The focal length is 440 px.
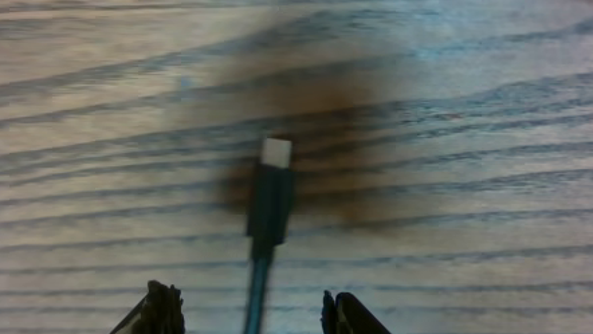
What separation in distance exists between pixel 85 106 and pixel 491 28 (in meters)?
0.11

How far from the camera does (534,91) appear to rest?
11.1 centimetres

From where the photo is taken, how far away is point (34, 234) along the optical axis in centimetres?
13.1

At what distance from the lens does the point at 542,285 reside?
0.12m

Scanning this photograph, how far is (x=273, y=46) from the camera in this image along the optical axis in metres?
0.12

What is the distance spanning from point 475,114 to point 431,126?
11 millimetres

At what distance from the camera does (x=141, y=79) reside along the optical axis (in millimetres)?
120

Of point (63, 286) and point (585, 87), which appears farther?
point (63, 286)

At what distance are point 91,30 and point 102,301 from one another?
0.08 m

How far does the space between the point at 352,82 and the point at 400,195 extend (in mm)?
32

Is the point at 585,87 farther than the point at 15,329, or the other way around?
the point at 15,329

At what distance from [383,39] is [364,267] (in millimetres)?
61

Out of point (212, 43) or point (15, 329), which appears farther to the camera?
point (15, 329)

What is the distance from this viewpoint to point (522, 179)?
0.378ft

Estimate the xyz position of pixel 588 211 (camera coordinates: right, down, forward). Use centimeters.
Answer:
(7.3, 1.1, 11.5)

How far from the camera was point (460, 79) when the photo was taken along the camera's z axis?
4.43 inches

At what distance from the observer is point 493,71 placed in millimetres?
111

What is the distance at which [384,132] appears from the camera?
0.12m

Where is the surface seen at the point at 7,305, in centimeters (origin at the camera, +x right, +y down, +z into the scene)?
(-9.4, 4.5, 13.6)

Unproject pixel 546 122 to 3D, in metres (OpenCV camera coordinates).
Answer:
(0.062, -0.011, 0.112)

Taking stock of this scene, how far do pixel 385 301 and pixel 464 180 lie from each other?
0.129 ft
